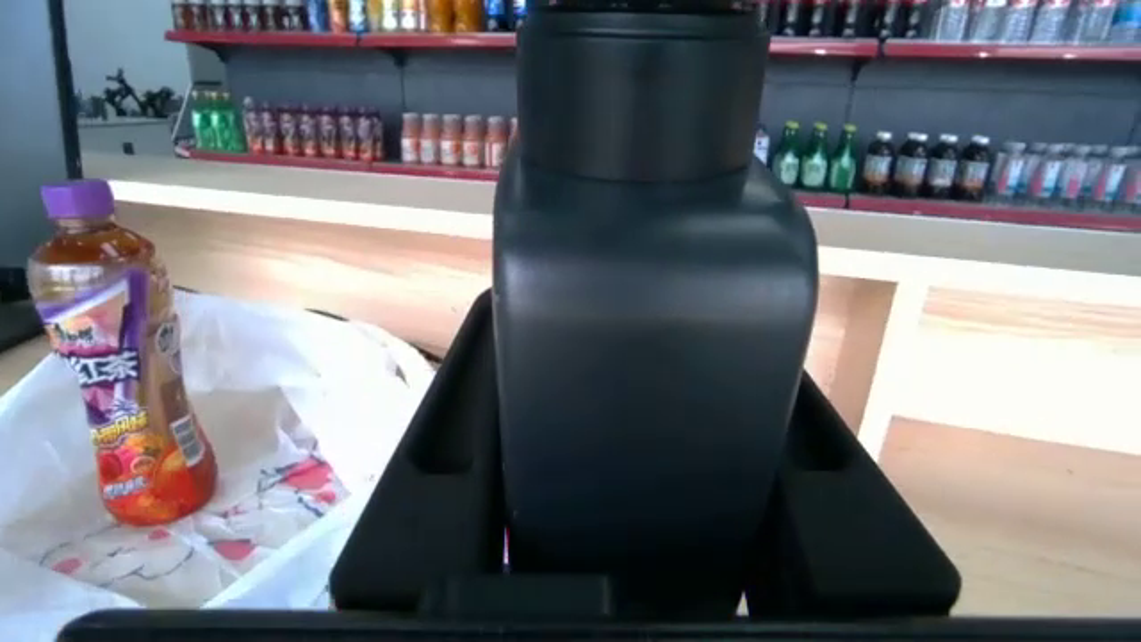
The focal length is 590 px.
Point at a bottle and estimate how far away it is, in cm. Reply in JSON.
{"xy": [97, 273], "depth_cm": 31.5}
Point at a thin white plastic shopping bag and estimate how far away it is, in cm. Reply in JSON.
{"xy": [307, 382], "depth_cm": 46.7}
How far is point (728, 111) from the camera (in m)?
0.064
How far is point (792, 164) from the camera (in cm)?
167.5
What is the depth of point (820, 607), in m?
0.066
